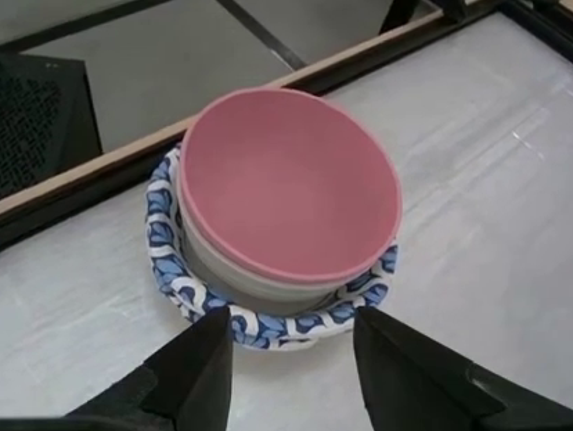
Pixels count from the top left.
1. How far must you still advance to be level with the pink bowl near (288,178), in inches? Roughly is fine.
Approximately 9 inches.
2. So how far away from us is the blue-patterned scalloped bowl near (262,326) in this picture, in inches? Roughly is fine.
Approximately 11 inches.
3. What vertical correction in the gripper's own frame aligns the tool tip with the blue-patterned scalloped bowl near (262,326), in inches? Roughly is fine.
Down: 3 inches.
